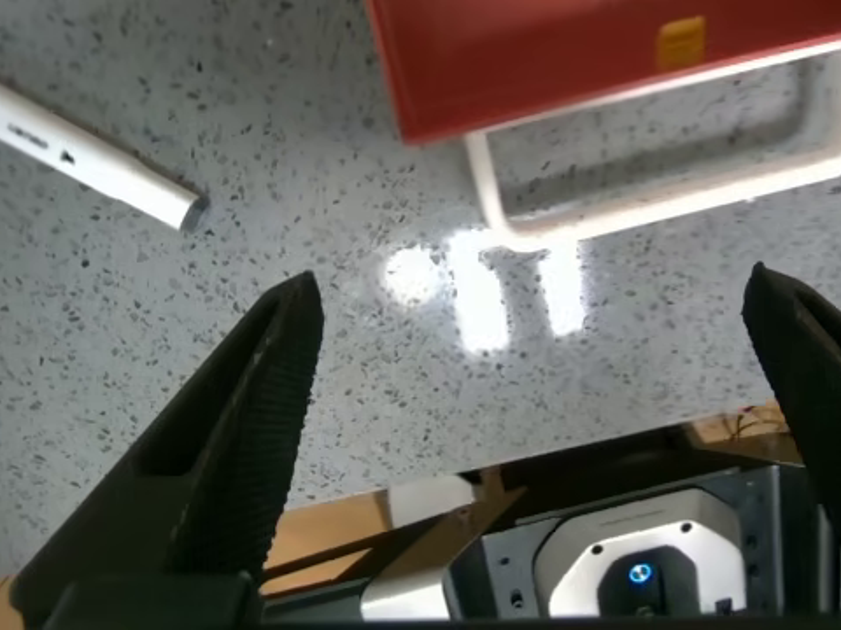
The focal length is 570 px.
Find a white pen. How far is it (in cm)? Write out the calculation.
Position in the image: (69, 142)
Edges: (52, 167), (74, 125)
Span in the image = √((74 - 52)² + (167 - 125)²) = 47 px
Actual span ≈ 1.6 cm
Depth = focal length · actual span / span in the image = 570 · 1.6 / 47 = 19.4 cm
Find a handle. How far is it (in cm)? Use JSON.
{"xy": [675, 191], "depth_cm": 21.2}
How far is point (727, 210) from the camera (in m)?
0.251
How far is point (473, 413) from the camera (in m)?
0.273
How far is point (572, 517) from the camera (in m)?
0.368
